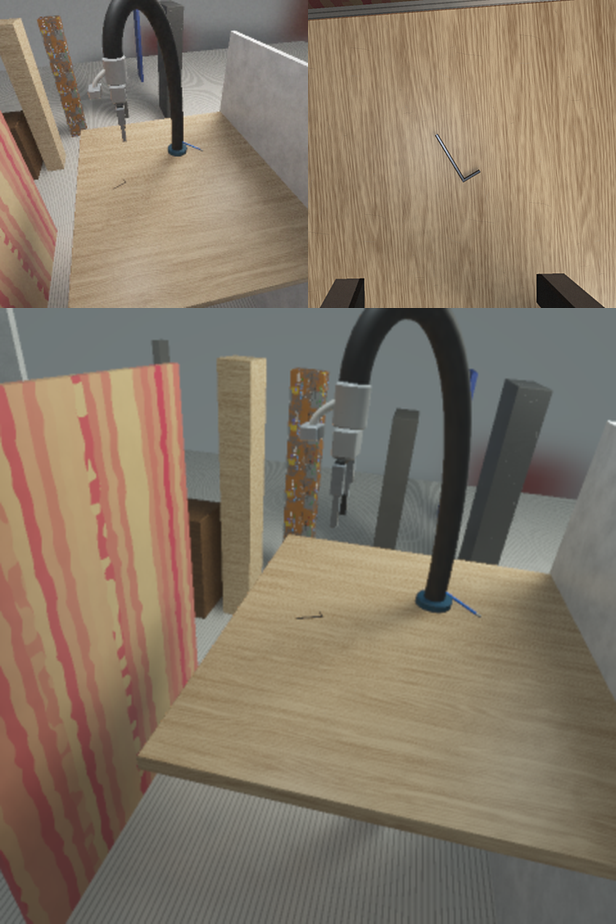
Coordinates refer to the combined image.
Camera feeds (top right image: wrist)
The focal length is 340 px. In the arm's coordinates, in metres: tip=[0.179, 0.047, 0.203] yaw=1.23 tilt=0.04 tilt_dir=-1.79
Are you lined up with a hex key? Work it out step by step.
Hex key: pixel (453, 163)
Spot straight below the gripper: (434, 197)
Error right in the image ≈ 0.023 m
Error up in the image ≈ 0.039 m
Image right, in the arm's axes = (cos(yaw), sin(yaw)) = (cos(1.23), sin(1.23)) = (0.334, 0.942)
Image up, in the arm's axes = (-sin(yaw), cos(yaw)) = (-0.942, 0.334)
Move = error right × image right + error up × image up = 0.023 × (0.334, 0.942) + 0.039 × (-0.942, 0.334) = (-0.029, 0.035) m
Goal = tip + move = (0.179, 0.047) + (-0.029, 0.035) = (0.150, 0.082) m
Length of the move = √((-0.029)² + 0.035²) = 0.045 m
Lined up (within 0.02 m)? 0.045 ≥ 0.02, so no
